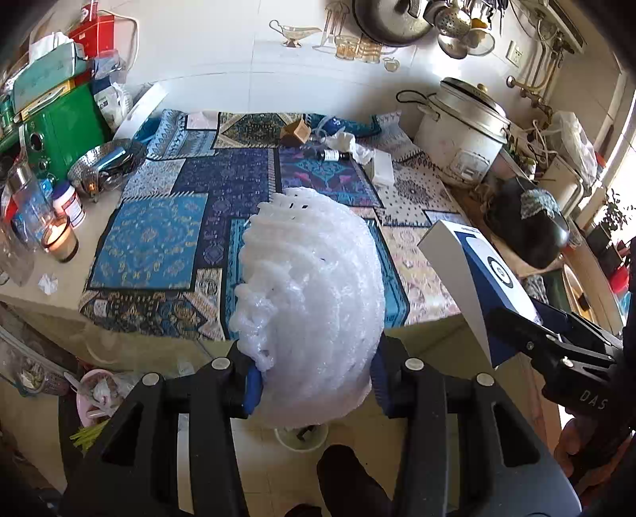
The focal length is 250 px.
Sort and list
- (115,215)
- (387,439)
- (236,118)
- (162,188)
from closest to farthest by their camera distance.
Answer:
(115,215) → (162,188) → (236,118) → (387,439)

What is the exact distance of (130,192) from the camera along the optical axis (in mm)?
368

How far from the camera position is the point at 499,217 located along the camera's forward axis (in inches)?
17.91

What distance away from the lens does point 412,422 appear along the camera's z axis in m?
0.053

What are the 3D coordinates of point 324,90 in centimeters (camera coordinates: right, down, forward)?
(1.5, -44.5, 54.8)

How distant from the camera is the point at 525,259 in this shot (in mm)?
423

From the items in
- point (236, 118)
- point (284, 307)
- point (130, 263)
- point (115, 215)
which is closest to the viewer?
point (284, 307)

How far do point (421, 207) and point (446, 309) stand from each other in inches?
9.34

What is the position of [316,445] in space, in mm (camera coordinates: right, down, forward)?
(-7, 643, 650)

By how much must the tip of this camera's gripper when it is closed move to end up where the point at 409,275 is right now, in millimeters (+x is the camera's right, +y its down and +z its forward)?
(141, -6, 231)

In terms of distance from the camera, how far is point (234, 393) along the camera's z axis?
0.068 m

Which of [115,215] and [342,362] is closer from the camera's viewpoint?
[342,362]

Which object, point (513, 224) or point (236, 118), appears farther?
point (236, 118)

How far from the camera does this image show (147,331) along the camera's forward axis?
253 mm

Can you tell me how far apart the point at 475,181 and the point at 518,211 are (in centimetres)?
17.4

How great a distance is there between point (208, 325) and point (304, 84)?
60.3 cm

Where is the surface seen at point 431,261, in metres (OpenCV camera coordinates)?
(0.083, 0.004, 0.167)

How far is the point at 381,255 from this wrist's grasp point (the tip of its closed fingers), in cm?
26.5

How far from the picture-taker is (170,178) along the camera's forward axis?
410 millimetres

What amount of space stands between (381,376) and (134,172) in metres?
0.534

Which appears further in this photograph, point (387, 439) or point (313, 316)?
point (387, 439)

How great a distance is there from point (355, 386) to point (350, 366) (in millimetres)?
14

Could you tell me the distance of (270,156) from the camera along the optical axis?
1.657 ft

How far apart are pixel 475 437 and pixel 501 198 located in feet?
1.990

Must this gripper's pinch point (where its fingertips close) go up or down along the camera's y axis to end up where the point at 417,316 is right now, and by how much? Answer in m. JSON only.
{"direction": "down", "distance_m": 0.055}

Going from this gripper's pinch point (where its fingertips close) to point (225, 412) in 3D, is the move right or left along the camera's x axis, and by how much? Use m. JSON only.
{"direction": "left", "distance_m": 0.028}

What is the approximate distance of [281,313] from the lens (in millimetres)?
84
